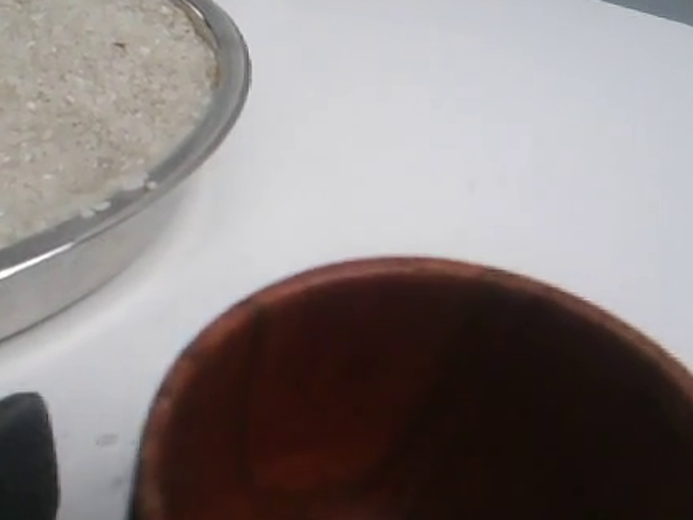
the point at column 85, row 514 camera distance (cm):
16.2
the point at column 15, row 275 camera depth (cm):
17.7
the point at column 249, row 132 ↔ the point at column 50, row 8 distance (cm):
7.8
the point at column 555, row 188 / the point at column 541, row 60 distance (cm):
11.5
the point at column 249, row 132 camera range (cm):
29.3
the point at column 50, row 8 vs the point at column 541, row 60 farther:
point at column 541, row 60
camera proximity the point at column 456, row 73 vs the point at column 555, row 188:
point at column 555, row 188
